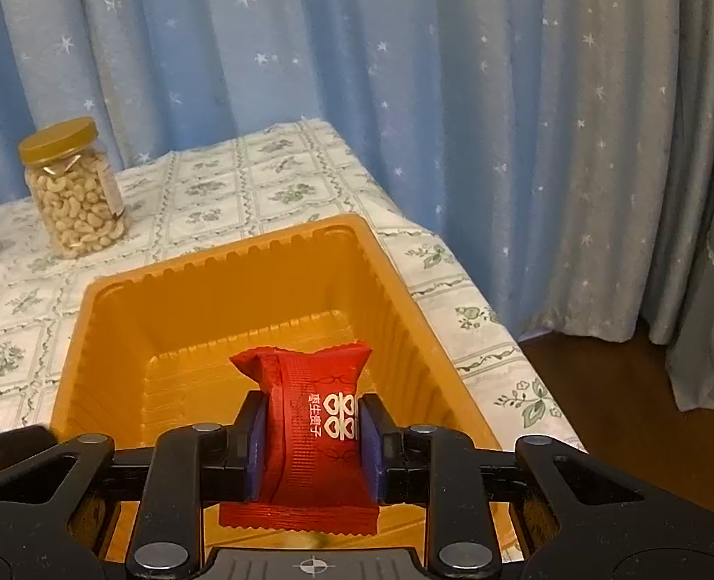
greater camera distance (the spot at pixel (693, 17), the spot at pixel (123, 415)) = spot at pixel (693, 17)
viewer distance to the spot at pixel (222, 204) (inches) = 22.5
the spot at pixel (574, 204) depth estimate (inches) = 45.3
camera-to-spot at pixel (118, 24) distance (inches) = 25.7
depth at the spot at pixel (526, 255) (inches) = 46.4
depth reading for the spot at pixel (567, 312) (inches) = 52.0
